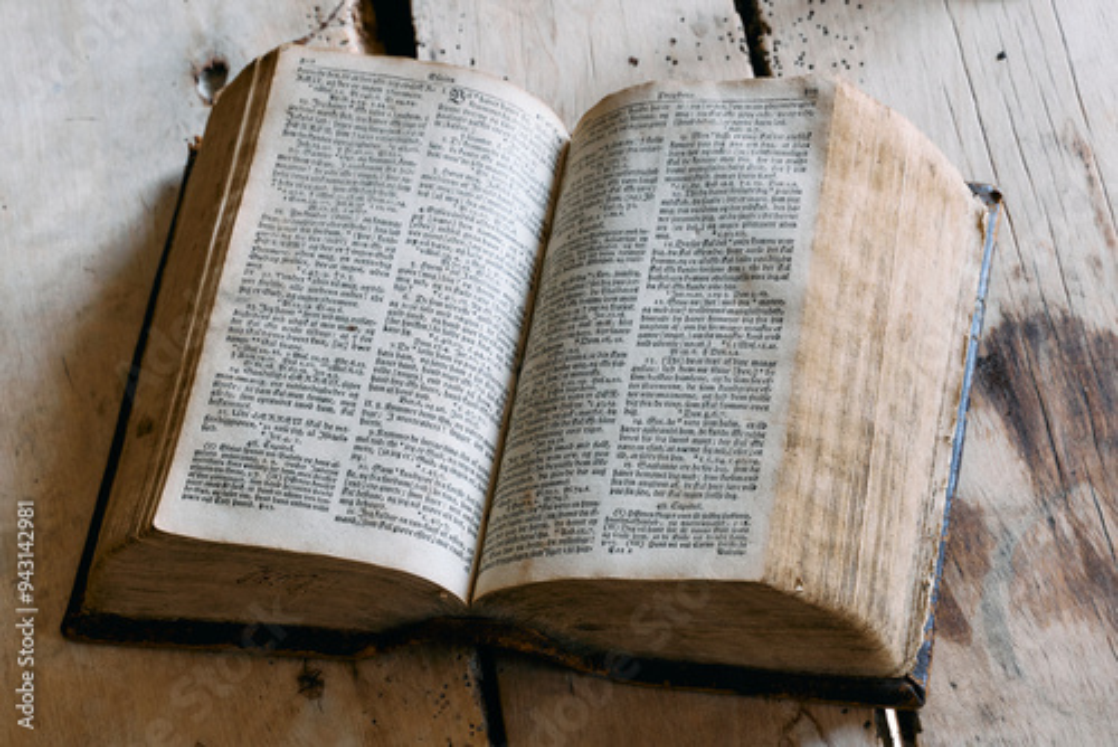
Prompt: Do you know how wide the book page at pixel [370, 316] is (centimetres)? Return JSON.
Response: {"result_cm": 9.4}

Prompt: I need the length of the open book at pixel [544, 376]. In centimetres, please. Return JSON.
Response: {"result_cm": 25.2}

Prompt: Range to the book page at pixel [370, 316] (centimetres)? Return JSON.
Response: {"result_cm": 62.1}

